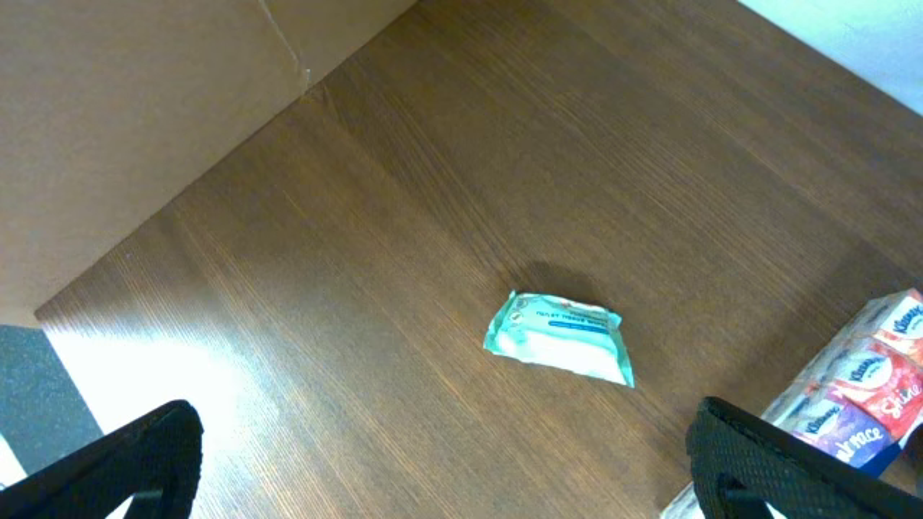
### Pushing the teal wipes packet seen at column 555, row 332 over toward the long Kleenex tissue pack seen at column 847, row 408: right or left, camera view?
1. left
2. right
2. right

### If sunlight bounced off a mirror at the teal wipes packet seen at column 555, row 332 and landed on the long Kleenex tissue pack, which way in the frame would the reflected light travel, right or left?
1. right
2. left
1. right

